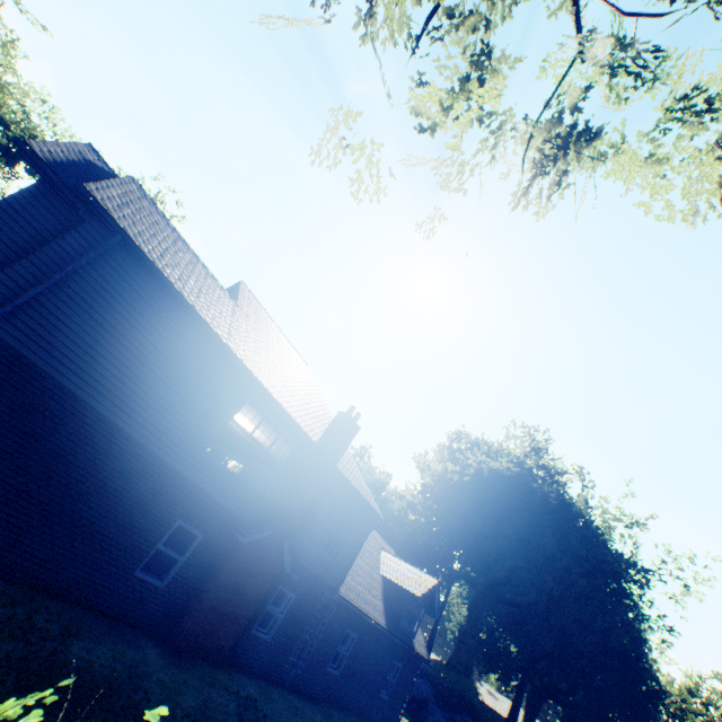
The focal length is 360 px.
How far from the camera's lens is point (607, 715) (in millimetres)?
47938

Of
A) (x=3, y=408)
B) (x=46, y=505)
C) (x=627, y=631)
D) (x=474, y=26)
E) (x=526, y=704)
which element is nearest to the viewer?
(x=474, y=26)

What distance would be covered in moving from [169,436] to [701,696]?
77.7m

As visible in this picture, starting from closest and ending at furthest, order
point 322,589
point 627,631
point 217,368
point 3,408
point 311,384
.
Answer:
point 3,408 → point 217,368 → point 322,589 → point 311,384 → point 627,631

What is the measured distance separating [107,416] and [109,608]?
496 centimetres

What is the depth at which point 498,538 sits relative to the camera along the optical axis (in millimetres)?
43062

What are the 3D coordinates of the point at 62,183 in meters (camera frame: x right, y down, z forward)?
(-6.73, -4.01, 8.14)

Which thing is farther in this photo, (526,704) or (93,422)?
(526,704)

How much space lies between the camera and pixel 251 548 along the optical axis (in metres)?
11.4

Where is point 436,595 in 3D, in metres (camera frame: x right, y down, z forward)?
(4.26, 13.28, 20.48)

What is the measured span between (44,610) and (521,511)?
128 feet

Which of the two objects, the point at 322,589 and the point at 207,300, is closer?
the point at 207,300

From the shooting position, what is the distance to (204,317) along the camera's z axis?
10.4 m

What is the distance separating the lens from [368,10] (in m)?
4.70

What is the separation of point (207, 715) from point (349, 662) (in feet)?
32.4

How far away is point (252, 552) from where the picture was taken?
11.5m

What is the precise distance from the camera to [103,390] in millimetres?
8891

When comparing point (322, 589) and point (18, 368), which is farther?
point (322, 589)

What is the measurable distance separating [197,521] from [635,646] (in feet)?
181

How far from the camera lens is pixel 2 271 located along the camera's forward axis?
24.7 ft

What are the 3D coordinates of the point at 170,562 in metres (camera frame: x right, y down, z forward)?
(-5.52, 5.85, 10.48)

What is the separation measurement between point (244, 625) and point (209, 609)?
157 cm

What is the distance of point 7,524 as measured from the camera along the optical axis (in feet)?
25.5
